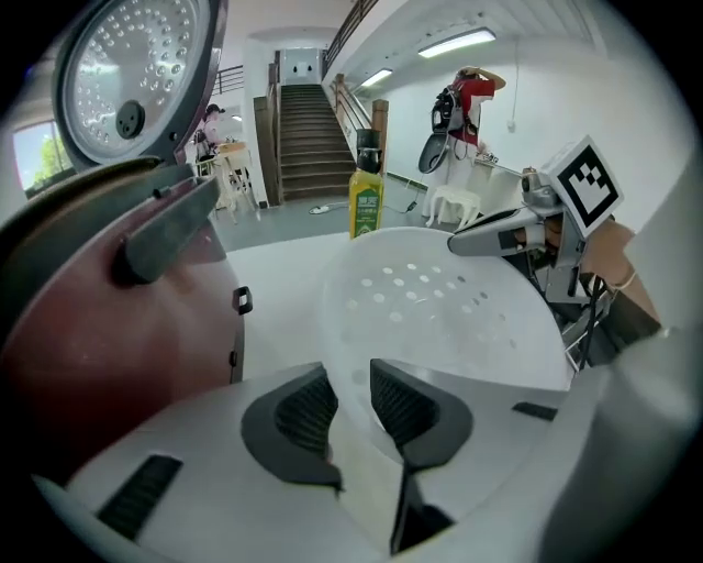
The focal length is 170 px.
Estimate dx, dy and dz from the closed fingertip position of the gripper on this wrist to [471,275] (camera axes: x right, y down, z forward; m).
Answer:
(0.119, -0.059, 0.043)

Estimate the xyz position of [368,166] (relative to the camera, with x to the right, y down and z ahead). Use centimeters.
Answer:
(2.3, -15.7, 20.2)

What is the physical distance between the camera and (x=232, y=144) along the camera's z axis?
1.365m

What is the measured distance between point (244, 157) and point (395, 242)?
7.637ft

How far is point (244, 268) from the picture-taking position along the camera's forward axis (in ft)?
0.925

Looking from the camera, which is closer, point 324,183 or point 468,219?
point 468,219

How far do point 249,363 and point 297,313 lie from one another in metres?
0.085

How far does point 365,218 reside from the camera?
25.0 cm

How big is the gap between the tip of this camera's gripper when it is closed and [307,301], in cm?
14.2

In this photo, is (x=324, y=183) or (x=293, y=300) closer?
(x=293, y=300)

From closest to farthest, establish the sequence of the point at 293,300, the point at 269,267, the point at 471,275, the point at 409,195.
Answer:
1. the point at 471,275
2. the point at 293,300
3. the point at 269,267
4. the point at 409,195

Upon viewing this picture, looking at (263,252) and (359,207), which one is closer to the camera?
(359,207)

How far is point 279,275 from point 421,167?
182.3 cm

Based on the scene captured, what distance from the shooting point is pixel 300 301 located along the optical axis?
230mm

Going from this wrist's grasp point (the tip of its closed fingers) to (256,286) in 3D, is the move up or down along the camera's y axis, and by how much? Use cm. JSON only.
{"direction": "up", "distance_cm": 4.4}

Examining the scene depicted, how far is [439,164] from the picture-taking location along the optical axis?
4.203 feet

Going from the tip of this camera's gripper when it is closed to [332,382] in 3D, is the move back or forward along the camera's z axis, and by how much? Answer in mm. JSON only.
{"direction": "back", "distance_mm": 25}

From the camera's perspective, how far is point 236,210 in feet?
6.215

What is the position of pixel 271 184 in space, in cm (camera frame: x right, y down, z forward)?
(-96.8, -117.3, 173.8)

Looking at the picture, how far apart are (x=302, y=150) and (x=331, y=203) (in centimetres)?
135.2

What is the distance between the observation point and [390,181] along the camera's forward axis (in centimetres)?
314.8

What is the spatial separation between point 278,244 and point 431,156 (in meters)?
1.774

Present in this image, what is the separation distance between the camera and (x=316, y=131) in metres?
2.438

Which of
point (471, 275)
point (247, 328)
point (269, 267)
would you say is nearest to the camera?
point (471, 275)

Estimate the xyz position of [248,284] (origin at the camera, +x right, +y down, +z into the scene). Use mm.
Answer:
(-173, 6, 253)

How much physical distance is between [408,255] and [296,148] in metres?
3.123

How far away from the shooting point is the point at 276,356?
0.170m
